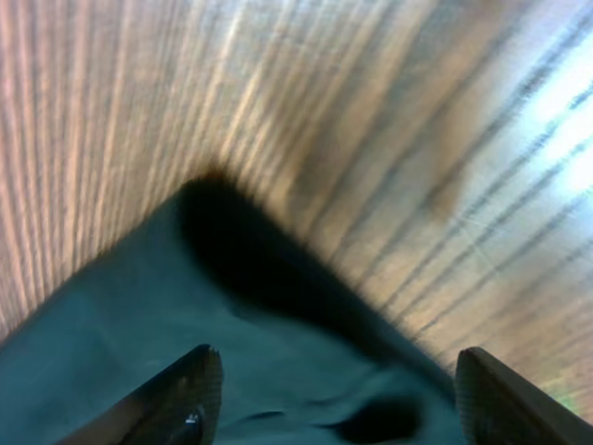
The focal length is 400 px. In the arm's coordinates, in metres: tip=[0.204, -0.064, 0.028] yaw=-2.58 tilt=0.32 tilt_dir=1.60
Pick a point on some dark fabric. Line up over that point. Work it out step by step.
Dark fabric: at (180, 291)
Where the gripper would land: (358, 255)
Error right in the image ≈ -0.066 m
Error up in the image ≈ -0.030 m
Image right, in the arm's axes = (cos(yaw), sin(yaw)) = (cos(-2.58), sin(-2.58)) = (-0.846, -0.533)
Image up, in the arm's axes = (-sin(yaw), cos(yaw)) = (0.533, -0.846)
Move = error right * image right + error up * image up = -0.066 * (-0.846, -0.533) + (-0.030) * (0.533, -0.846) = (0.040, 0.061) m
Target = tip + move = (0.204, -0.064) + (0.040, 0.061) = (0.244, -0.003) m
Distance to move = sqrt(0.040^2 + 0.061^2) = 0.073 m
Lined up before the move (within 0.02 m)? 0.073 >= 0.02, so no
